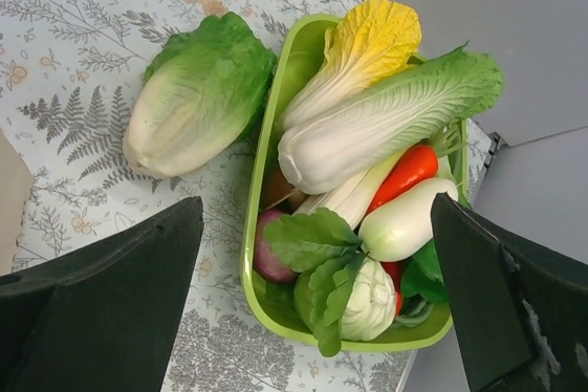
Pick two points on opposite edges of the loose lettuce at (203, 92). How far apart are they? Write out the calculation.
Actual size ≈ 16.9 cm
Edges: (146, 169), (251, 29)
Apparent size = sqrt((251 - 146)^2 + (169 - 29)^2) = 175 px
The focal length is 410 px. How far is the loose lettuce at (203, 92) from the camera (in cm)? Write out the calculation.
Depth = focal length * actual size / apparent size = 410 * 16.9 / 175 = 39.6 cm
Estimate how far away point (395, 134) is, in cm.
39.8
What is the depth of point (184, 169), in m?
0.370
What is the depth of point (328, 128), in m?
0.373
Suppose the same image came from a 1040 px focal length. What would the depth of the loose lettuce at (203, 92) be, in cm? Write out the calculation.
Depth = focal length * actual size / apparent size = 1040 * 16.9 / 175 = 100.4 cm
